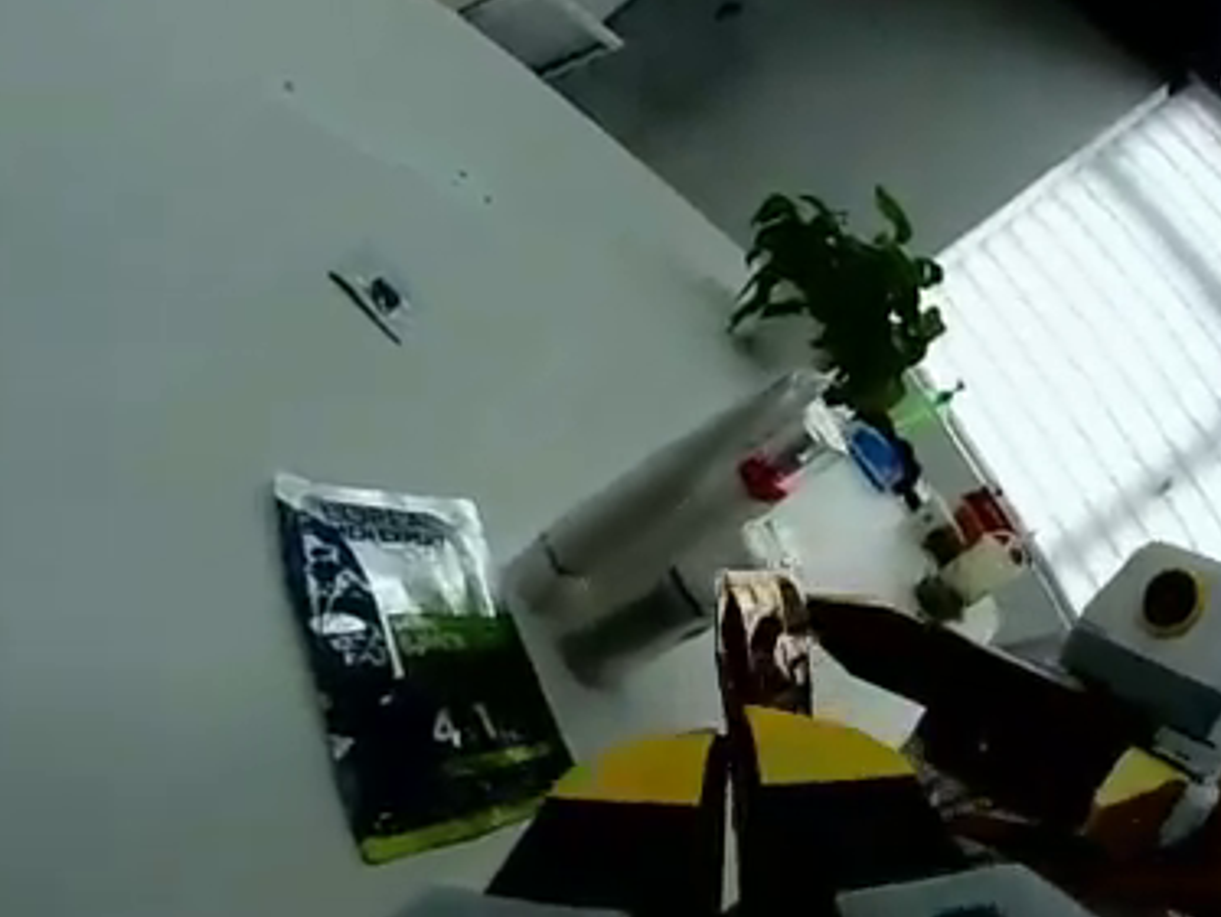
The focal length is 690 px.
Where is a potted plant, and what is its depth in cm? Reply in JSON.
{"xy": [860, 285], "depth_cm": 101.0}
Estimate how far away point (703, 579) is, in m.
0.306
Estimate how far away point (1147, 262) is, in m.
2.190
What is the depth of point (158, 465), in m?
0.201
